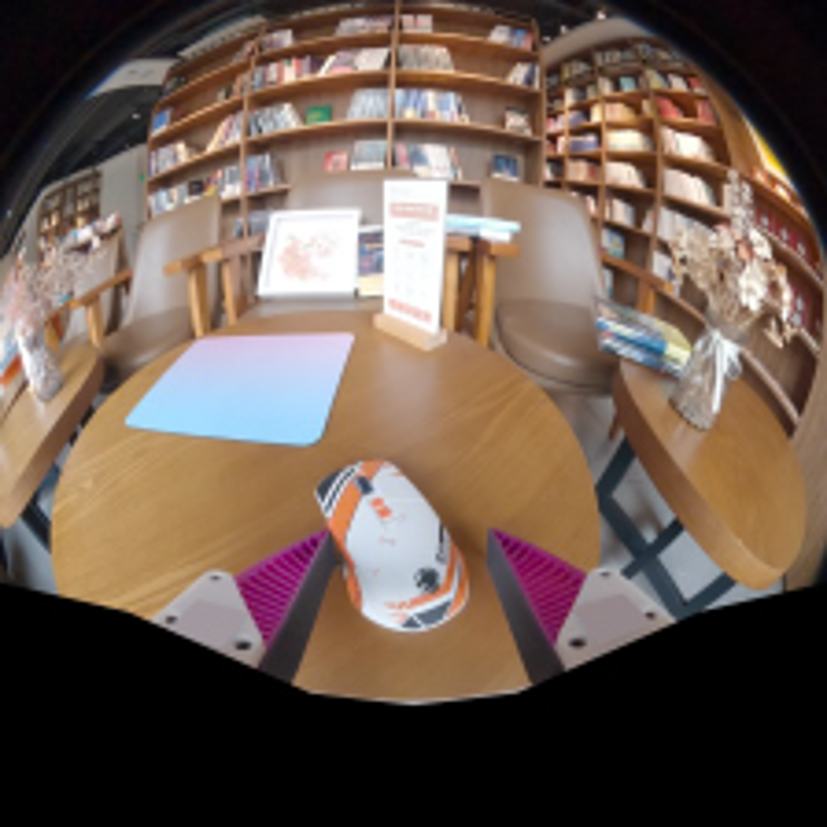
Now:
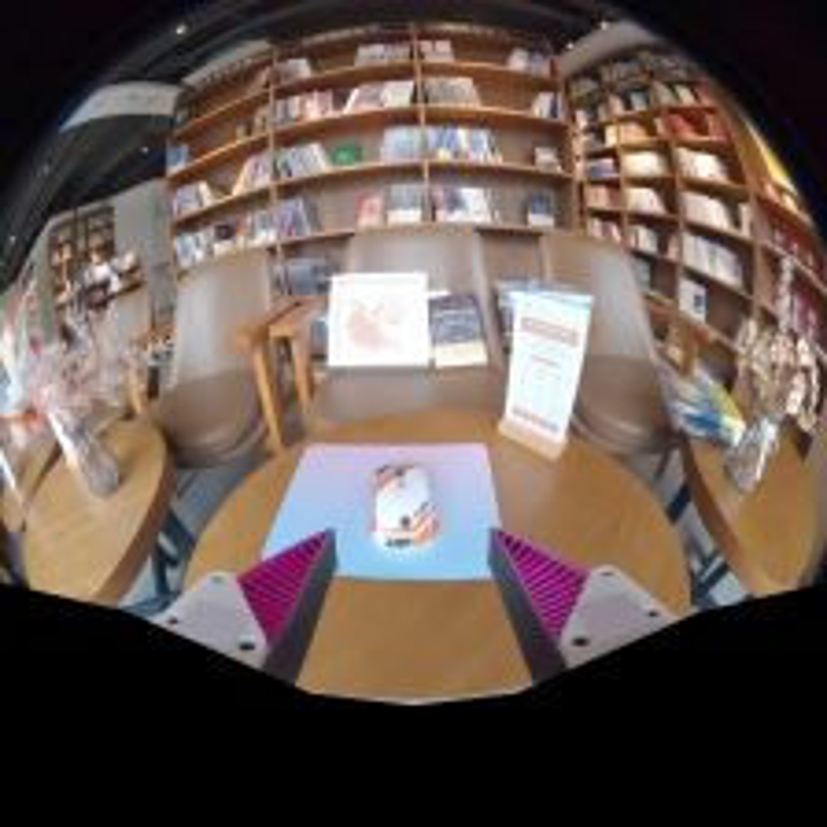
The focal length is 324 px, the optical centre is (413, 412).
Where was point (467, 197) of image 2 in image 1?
[429, 154]
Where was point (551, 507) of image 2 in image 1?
[403, 389]
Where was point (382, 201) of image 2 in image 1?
[347, 157]
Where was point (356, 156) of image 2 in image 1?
[326, 116]
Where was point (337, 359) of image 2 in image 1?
[267, 288]
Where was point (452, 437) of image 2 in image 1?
[326, 330]
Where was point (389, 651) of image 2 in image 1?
[179, 504]
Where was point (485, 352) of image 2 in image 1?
hidden
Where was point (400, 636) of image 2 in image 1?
[193, 491]
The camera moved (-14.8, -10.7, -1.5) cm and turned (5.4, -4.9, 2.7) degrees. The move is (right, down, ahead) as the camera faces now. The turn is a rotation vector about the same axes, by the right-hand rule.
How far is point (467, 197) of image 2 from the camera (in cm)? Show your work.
In image 1: (429, 154)
Lens distortion: too large to triangulate
Depth by eye: about 145.5 cm
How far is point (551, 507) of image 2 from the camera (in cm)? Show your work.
In image 1: (403, 389)
Lens distortion: too large to triangulate
Depth by eye: about 35.3 cm
